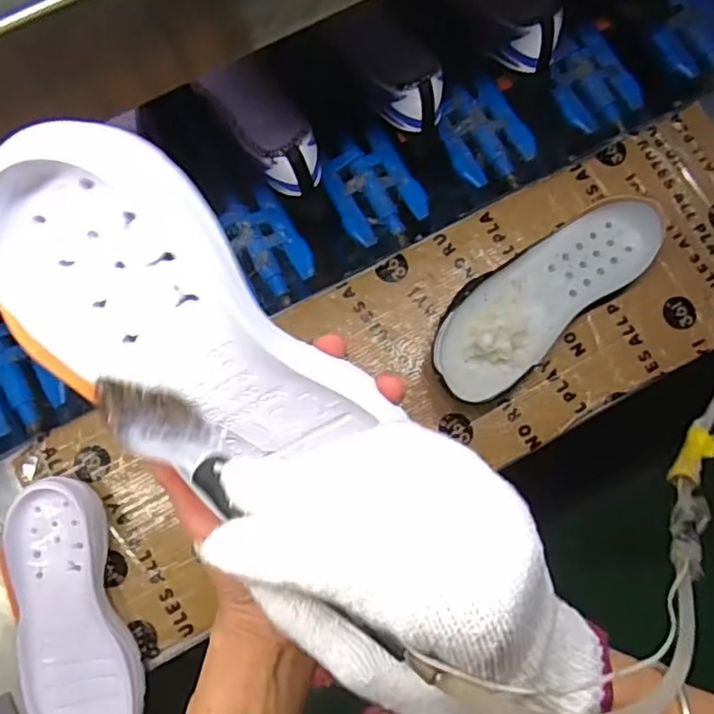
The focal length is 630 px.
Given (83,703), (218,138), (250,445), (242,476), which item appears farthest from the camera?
(218,138)

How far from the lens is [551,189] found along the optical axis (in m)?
0.627

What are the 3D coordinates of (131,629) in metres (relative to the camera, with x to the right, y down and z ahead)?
(-0.201, 0.243, 0.558)

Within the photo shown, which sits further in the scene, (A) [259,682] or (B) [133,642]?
(B) [133,642]

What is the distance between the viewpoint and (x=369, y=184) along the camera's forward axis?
2.153ft

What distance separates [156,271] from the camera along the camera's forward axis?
24.3 cm

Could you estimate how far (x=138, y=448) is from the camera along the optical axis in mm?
240

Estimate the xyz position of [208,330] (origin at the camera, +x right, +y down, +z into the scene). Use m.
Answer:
(-0.060, -0.011, 0.253)

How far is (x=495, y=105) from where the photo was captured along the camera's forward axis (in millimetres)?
676

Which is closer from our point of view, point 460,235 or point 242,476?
point 242,476

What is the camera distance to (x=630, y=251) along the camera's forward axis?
1.942 feet

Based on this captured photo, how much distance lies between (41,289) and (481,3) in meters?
0.577

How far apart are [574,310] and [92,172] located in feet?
1.550

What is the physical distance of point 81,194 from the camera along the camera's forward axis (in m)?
0.230

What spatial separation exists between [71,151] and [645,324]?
55.1 centimetres

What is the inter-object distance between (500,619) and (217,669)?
0.187 meters

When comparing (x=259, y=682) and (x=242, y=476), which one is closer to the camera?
(x=242, y=476)

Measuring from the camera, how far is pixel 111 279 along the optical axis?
246mm

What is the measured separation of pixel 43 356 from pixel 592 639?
9.32 inches

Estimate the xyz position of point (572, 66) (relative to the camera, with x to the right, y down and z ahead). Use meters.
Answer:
(0.233, -0.313, 0.676)

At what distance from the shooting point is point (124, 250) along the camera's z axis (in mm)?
240

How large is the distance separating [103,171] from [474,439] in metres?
0.450

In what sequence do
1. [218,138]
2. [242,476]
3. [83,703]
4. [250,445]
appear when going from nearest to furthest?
[242,476], [250,445], [83,703], [218,138]
